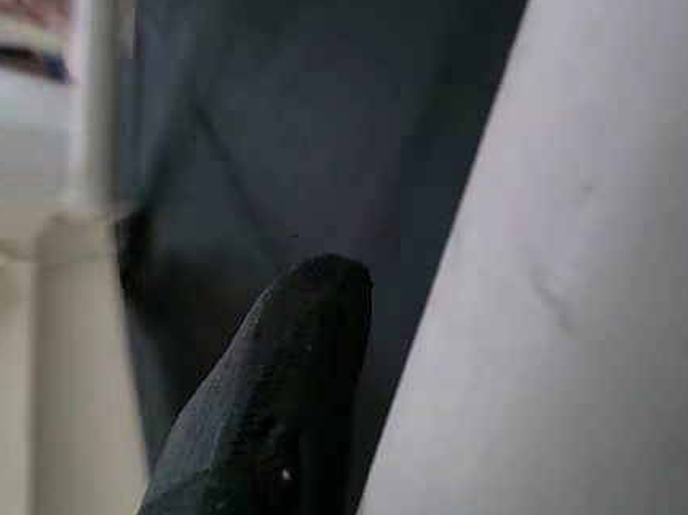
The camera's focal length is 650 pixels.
(1) Depth of the point at (x=174, y=477) from the viewer (meters)? Reply in plain English.
Solution: Depth: 0.066 m.
(2) What's the camera's distance to the point at (x=296, y=383) (meters)? Reply in plain English.
Solution: The depth is 0.070 m.
(3) Along the viewing direction, how far away is the point at (x=246, y=485) (meters)? Reply in plain English.
Solution: Roughly 0.065 m.
(4) Depth to the point at (x=519, y=262), please. (in meters) Reply in plain English.
Solution: That's 0.062 m.
(5) From this vantage point, how far off is the point at (x=564, y=300) (meters)? Reply in plain English.
Solution: The point at (x=564, y=300) sits about 0.060 m away.
(6) The point at (x=669, y=383) is less than 0.03 m from camera, true?
Solution: no
(7) Quick check: how far is the point at (x=664, y=440) from the point at (x=519, y=262) (meters)? Reply in plain English.
Solution: Just about 0.022 m.
